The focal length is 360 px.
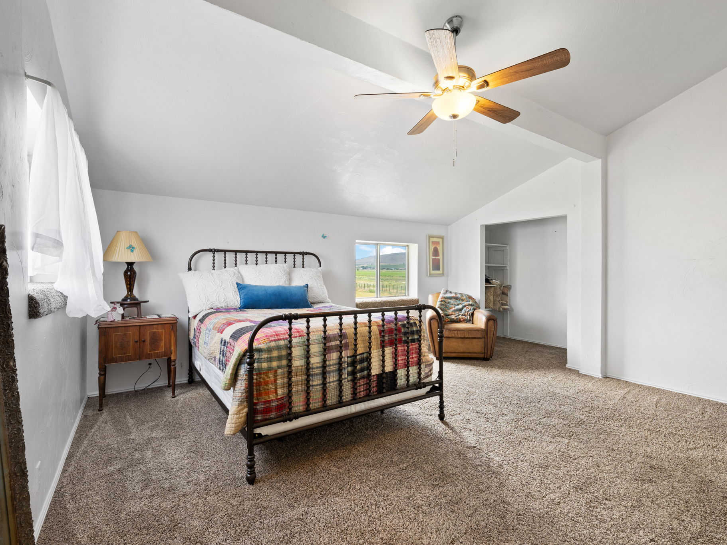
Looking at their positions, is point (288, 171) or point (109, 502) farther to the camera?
point (288, 171)

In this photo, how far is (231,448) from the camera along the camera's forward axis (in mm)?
2298

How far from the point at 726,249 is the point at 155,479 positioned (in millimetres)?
4521

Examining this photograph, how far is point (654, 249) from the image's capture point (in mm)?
3455

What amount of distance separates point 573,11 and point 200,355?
12.1 ft

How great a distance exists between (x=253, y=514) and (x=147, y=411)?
5.75 ft

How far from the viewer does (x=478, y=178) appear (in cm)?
440

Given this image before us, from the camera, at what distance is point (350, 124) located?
3053mm

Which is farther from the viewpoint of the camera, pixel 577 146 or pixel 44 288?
pixel 577 146

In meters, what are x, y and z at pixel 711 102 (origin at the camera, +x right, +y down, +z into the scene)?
(2.99, -1.46, 3.11)

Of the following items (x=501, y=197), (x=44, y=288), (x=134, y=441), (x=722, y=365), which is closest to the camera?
(x=44, y=288)

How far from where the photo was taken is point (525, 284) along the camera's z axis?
18.4 ft

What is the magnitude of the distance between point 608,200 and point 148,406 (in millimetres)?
4803

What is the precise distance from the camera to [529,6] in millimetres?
2118

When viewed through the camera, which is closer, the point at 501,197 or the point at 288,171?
the point at 288,171

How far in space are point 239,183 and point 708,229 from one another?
4.30m

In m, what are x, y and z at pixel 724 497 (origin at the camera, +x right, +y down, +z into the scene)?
(1.79, 1.12, 1.80)

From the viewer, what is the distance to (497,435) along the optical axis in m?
2.46

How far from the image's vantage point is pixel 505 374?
385 cm

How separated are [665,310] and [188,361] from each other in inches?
184

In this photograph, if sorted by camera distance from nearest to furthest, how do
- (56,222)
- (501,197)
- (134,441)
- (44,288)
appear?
1. (56,222)
2. (44,288)
3. (134,441)
4. (501,197)

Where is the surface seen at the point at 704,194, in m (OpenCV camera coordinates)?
(2.97, -0.68, 3.16)

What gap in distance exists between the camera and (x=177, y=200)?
12.2 feet
